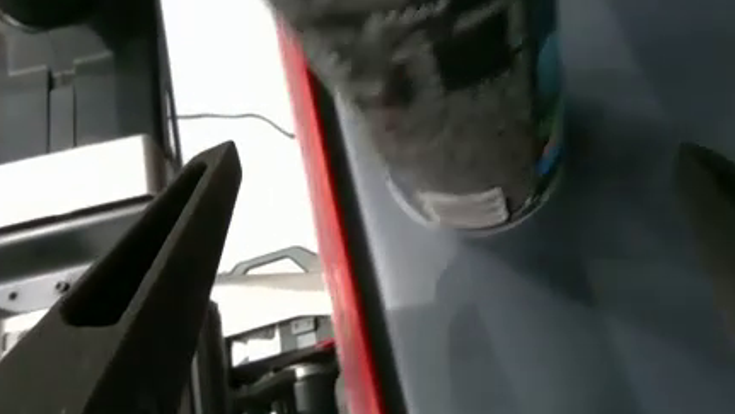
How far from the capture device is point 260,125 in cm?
139.0

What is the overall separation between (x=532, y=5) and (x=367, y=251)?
123 mm

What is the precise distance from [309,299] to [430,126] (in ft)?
2.886

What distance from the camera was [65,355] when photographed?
0.254 feet

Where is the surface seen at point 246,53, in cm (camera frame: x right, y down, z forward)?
(-31.6, -40.5, 147.2)

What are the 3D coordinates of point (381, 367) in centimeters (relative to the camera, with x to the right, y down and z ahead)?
(0.5, 5.4, 19.3)

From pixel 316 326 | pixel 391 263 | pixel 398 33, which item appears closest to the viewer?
pixel 398 33

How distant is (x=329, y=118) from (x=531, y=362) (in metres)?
0.123

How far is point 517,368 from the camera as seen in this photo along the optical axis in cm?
18.0

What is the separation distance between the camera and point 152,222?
0.326 ft

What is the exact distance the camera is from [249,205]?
52.13 inches

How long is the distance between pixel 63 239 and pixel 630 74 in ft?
1.260

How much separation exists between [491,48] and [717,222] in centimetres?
5.4

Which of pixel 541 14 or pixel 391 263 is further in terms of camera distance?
pixel 391 263

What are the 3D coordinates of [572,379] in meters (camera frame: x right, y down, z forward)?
(0.065, 0.054, 0.174)

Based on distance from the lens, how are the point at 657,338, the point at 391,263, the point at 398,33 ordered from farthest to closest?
the point at 391,263
the point at 657,338
the point at 398,33

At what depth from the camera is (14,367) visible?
0.250 feet

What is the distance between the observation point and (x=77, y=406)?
71mm

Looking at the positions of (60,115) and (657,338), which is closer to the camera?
(657,338)

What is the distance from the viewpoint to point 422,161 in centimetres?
14.3

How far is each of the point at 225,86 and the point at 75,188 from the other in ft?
3.614

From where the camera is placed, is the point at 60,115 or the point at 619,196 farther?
the point at 60,115

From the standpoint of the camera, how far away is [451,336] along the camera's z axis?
0.189 metres
